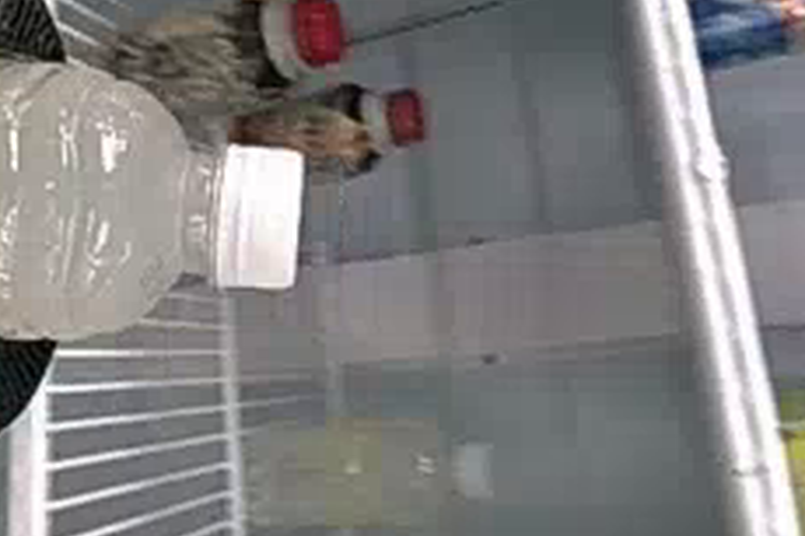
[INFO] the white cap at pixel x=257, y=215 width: 1.7 cm
